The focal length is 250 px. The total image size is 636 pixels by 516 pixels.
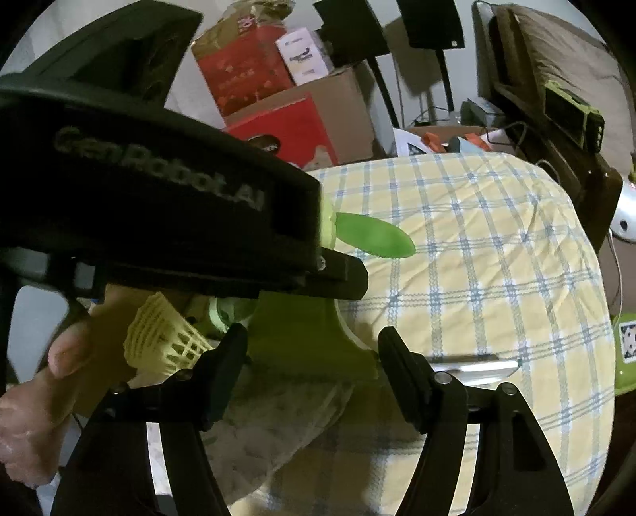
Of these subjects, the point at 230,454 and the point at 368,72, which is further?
the point at 368,72

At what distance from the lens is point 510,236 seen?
14.9 cm

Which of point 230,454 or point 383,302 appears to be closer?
point 230,454

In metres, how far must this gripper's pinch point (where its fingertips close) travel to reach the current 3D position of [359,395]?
0.05

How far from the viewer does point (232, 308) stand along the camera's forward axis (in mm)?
182

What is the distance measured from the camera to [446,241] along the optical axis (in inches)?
6.79

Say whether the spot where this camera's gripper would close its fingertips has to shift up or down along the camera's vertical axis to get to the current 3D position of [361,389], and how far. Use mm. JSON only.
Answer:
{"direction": "down", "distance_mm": 38}

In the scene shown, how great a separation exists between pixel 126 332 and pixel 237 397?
120 millimetres

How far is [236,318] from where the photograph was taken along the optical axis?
18.1 centimetres

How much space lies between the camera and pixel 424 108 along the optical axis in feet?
2.53

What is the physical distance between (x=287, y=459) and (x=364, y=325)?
3.85 inches

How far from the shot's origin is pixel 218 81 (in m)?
0.51

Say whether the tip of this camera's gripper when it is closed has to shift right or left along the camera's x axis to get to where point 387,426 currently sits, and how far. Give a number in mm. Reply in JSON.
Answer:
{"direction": "right", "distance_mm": 41}

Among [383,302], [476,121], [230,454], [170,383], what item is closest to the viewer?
[170,383]

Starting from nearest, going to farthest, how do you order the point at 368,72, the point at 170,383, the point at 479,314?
the point at 170,383 → the point at 479,314 → the point at 368,72

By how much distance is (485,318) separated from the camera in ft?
0.41

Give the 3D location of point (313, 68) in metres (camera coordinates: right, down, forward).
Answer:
(0.004, -0.510, 0.489)

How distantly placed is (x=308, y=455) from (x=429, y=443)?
0.10 m

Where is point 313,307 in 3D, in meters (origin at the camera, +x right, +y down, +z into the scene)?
(0.001, 0.022, 0.119)

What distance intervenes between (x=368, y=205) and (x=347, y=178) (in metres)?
0.07

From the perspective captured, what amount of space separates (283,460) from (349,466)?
1.63 inches

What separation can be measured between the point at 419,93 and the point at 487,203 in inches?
34.07

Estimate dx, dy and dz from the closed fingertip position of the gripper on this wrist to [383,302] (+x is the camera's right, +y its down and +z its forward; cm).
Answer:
(4.8, -0.9, 3.3)

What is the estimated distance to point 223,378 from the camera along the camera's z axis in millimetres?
80

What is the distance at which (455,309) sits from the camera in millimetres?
138

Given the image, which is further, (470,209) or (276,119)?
(276,119)

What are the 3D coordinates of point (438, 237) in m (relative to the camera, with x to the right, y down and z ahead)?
(0.102, -0.021, 0.179)
